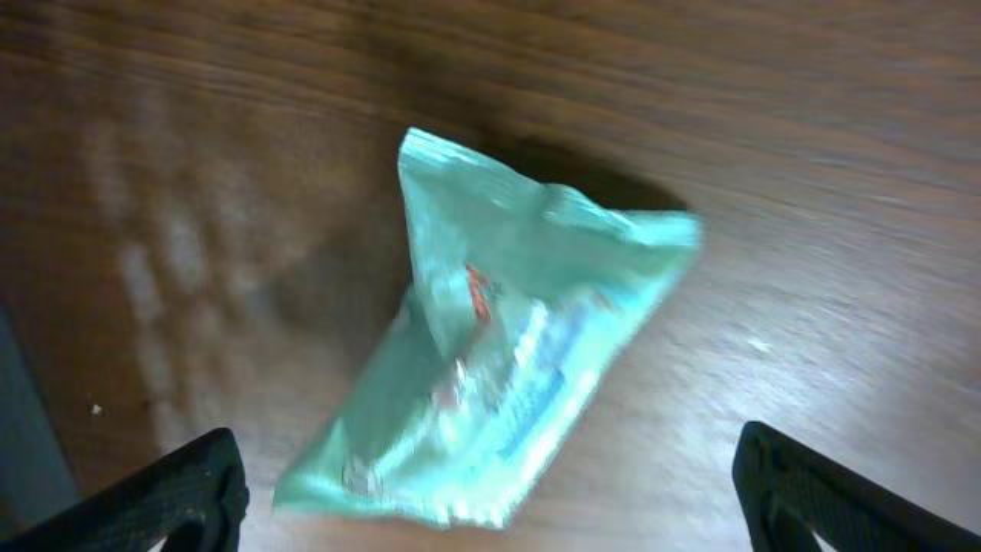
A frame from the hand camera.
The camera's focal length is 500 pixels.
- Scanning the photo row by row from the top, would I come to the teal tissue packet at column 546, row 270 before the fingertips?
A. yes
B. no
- A
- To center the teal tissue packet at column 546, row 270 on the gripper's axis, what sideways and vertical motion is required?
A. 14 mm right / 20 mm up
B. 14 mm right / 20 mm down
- A
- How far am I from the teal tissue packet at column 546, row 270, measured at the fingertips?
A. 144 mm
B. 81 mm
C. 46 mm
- C
